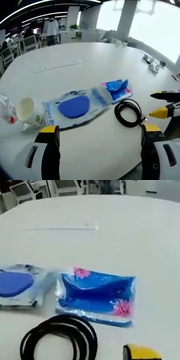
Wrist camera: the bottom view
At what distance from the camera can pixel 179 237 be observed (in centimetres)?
43.6

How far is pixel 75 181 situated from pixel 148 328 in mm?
2533

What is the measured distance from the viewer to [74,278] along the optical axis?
28.4 centimetres

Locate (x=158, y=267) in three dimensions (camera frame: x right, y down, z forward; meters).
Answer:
(0.159, -0.008, 0.323)

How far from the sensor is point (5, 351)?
182 millimetres

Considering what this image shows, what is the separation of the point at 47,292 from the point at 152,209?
2.100 ft

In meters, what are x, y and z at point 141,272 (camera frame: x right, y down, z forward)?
(0.111, 0.005, 0.311)

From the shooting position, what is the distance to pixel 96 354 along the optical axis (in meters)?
0.180

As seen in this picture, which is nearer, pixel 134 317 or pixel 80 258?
pixel 134 317

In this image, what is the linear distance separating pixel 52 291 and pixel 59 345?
0.115 meters

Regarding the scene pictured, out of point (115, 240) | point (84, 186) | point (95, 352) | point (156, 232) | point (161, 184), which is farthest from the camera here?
point (84, 186)

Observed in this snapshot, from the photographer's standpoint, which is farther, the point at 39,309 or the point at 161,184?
the point at 161,184

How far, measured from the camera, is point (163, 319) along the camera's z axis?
0.724 feet

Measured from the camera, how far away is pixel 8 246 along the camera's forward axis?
0.456 metres

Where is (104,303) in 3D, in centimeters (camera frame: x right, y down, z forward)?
(2.5, 5.5, 24.7)

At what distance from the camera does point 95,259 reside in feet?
1.165

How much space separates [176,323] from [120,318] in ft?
0.333

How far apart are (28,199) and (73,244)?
2.748 metres

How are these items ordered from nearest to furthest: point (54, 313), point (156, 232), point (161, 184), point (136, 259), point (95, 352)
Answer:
point (95, 352), point (54, 313), point (136, 259), point (156, 232), point (161, 184)

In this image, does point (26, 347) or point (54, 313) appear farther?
point (54, 313)

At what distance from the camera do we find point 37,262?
1.200ft

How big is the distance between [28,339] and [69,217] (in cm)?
53.9

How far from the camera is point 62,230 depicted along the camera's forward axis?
50.7 centimetres
